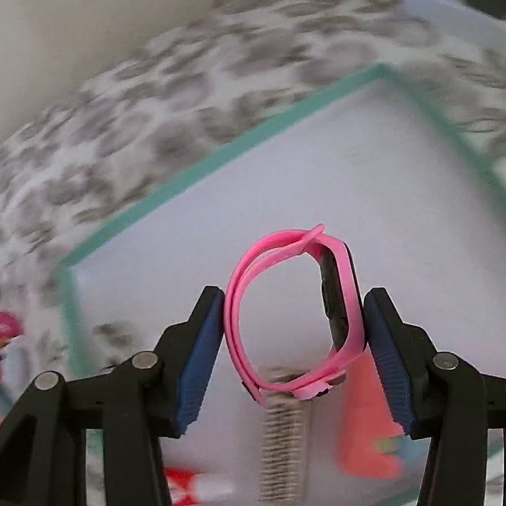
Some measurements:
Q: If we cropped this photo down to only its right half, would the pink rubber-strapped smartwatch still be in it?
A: yes
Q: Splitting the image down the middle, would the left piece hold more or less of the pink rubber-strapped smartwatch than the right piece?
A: less
